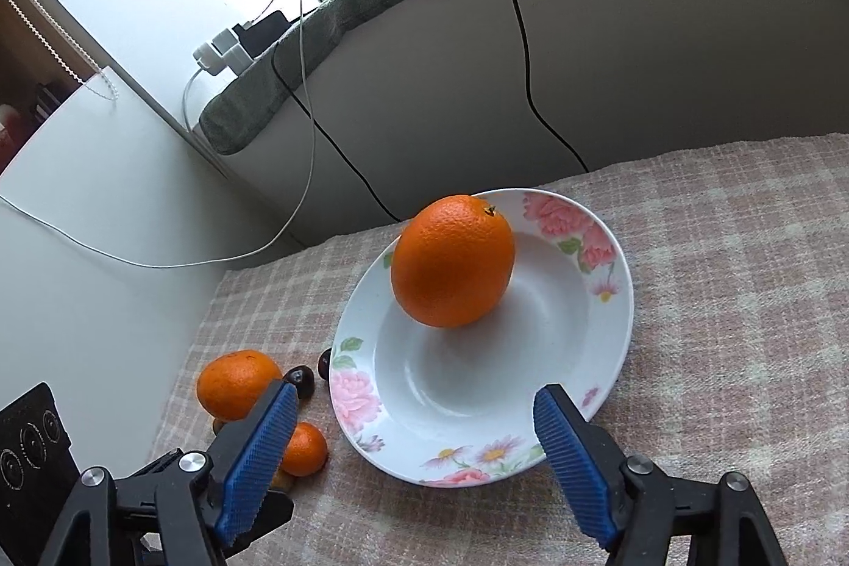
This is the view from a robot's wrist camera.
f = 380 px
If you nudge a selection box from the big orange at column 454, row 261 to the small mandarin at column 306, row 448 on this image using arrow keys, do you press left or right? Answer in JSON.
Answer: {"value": "left"}
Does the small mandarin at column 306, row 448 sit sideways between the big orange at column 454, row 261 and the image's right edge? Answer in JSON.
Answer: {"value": "no"}
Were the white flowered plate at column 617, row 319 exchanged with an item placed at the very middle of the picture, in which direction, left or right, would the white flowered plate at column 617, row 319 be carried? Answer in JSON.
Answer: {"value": "left"}
